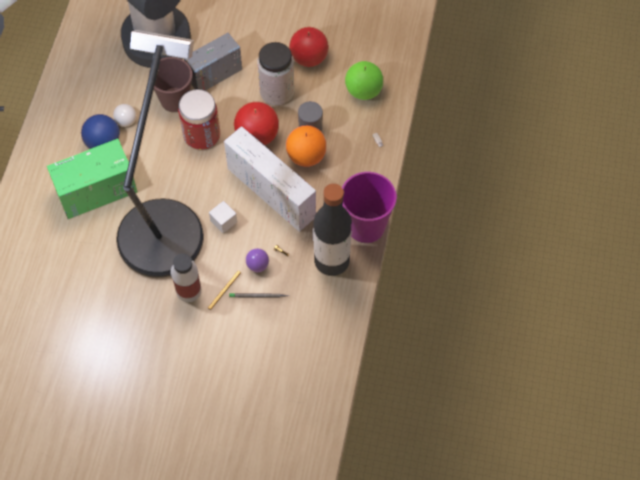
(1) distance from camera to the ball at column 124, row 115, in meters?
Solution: 2.13
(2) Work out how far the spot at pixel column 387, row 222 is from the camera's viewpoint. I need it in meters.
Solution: 2.02
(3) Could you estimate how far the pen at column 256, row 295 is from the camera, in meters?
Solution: 2.01
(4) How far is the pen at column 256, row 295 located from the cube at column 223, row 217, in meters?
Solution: 0.15
